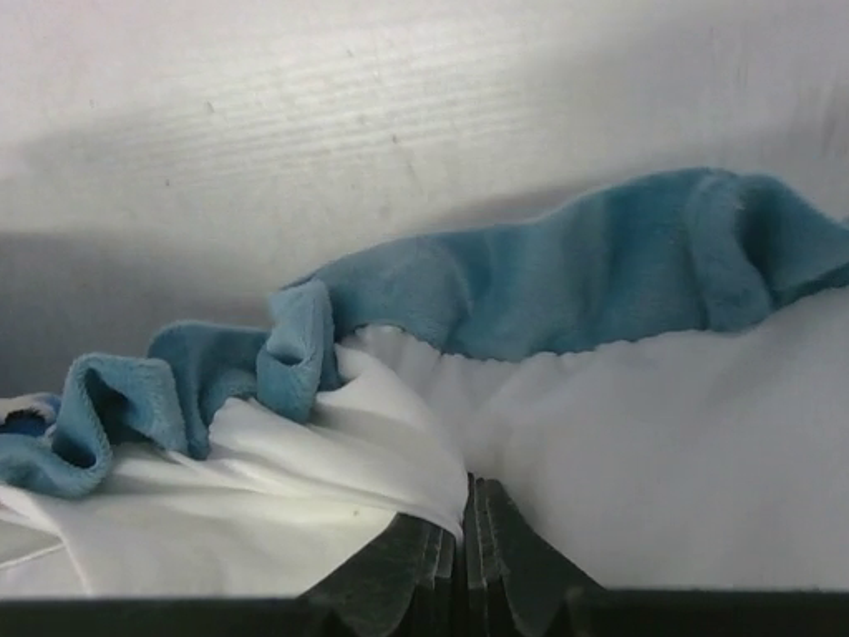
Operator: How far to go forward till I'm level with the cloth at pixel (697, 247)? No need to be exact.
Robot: 7 centimetres
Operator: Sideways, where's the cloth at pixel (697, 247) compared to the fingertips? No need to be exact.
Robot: 7 centimetres to the right
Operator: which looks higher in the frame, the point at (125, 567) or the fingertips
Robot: the fingertips
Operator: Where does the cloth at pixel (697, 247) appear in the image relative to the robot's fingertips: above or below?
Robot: above
